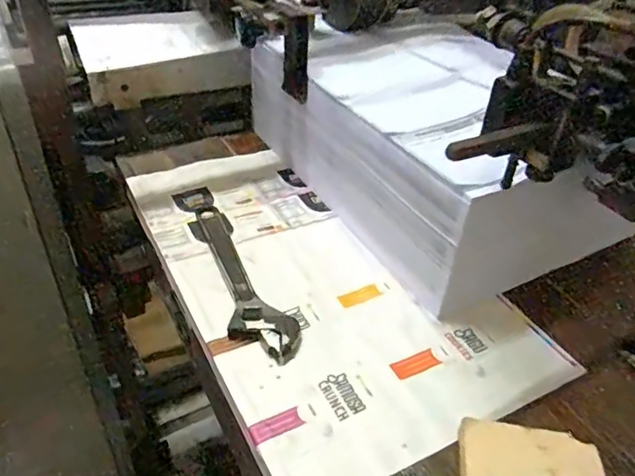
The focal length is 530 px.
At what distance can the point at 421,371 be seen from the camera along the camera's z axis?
1.513 ft

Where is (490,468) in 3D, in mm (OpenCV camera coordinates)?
(123, 163, 372)

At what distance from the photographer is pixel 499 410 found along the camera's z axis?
16.98 inches

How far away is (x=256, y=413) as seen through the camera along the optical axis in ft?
1.40

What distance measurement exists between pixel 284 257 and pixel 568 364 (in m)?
0.29

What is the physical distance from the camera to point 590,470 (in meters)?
0.37

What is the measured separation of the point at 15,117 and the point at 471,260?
49.5 cm

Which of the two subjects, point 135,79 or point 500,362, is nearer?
point 500,362

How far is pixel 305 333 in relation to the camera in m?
0.49

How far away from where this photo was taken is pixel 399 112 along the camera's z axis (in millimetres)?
559

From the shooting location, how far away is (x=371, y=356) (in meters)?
0.47

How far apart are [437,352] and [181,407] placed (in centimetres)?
84.2

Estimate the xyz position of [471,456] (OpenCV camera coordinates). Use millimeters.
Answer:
(112, 159, 382)

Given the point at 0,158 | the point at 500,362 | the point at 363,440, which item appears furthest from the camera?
the point at 0,158

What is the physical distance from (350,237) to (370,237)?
3.7 cm

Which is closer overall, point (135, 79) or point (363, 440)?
point (363, 440)

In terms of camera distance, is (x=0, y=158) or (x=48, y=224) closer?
(x=0, y=158)

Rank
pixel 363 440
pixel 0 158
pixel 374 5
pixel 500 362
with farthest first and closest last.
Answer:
pixel 374 5 > pixel 0 158 > pixel 500 362 > pixel 363 440

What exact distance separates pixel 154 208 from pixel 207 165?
0.348 feet

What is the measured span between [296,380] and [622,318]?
1.108 feet

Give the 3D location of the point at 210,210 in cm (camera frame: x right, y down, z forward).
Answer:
(-12.8, -3.3, 62.7)

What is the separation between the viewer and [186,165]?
700 mm

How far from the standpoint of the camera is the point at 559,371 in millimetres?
465
